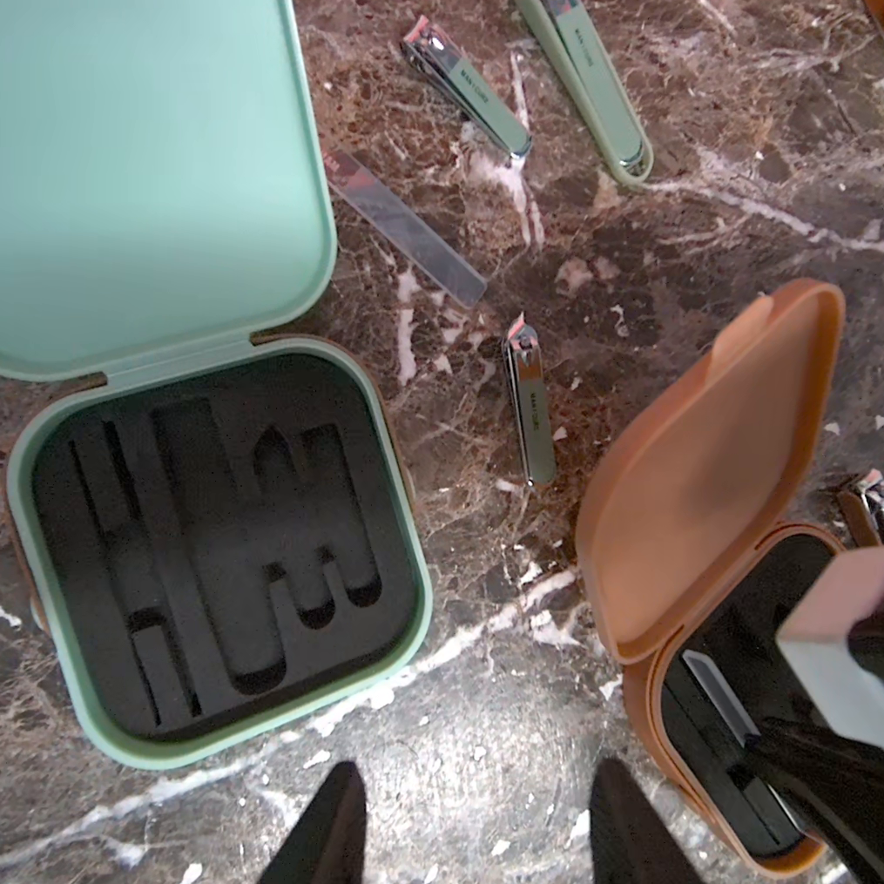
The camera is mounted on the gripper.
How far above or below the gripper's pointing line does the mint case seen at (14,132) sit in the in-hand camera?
Looks like 9.0 cm up.

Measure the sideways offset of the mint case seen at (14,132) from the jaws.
Roughly 10.8 cm to the left.

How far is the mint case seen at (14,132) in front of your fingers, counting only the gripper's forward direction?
Approximately 9.4 cm.

